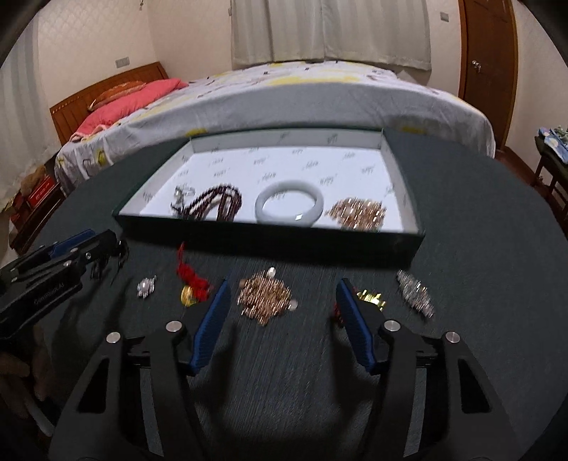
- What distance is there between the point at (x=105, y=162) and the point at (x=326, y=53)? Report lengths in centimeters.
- 170.4 centimeters
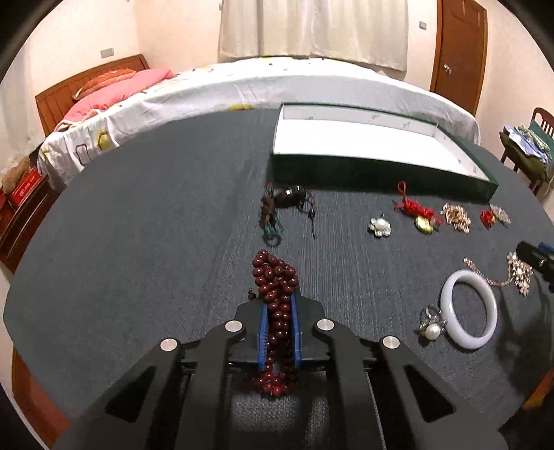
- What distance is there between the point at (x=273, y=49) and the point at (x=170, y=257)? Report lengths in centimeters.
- 191.8 centimeters
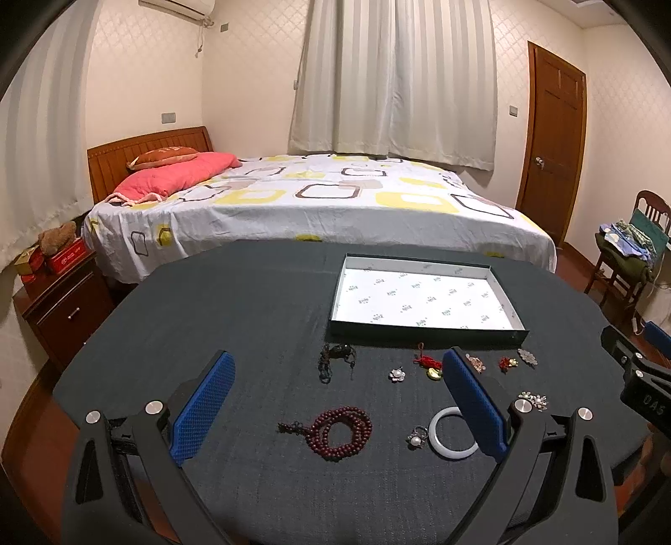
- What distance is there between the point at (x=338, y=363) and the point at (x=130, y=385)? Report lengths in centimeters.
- 32.2 centimeters
